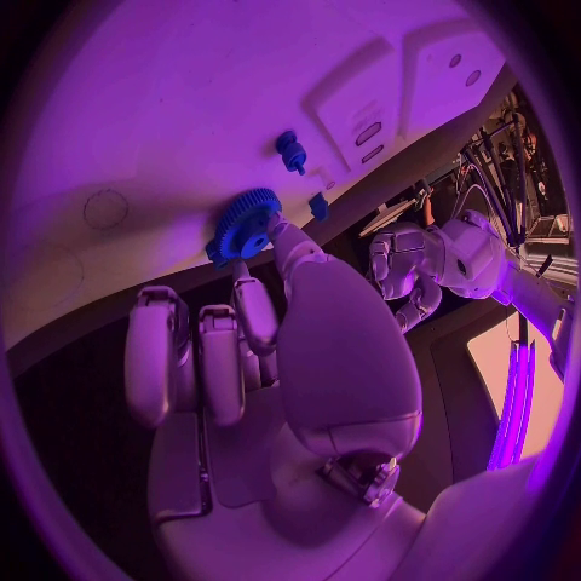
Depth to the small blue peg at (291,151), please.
Close to 7.9 cm.
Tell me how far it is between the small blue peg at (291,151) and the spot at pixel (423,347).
It comes to 289.4 cm.
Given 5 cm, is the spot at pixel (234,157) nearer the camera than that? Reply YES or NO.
NO
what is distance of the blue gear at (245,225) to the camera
Estimated at 11.8 cm.
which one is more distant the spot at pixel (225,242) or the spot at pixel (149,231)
The spot at pixel (225,242), it's more distant.
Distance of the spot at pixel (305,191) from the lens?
15.8 cm or so.
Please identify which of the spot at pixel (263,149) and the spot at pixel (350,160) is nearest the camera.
It looks like the spot at pixel (263,149) is nearer.
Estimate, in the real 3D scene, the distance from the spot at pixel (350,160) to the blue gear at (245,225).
Close to 10.5 cm.
